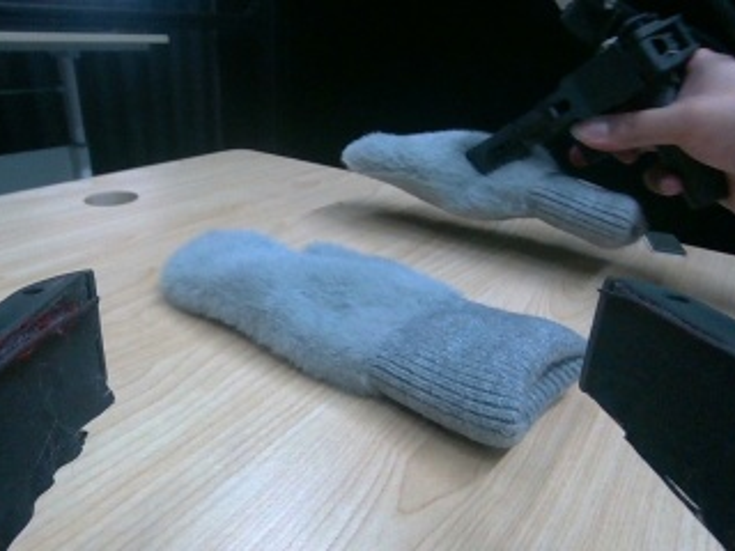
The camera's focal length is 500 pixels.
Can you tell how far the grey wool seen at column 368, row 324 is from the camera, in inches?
9.1
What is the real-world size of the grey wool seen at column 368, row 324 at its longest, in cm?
21.0
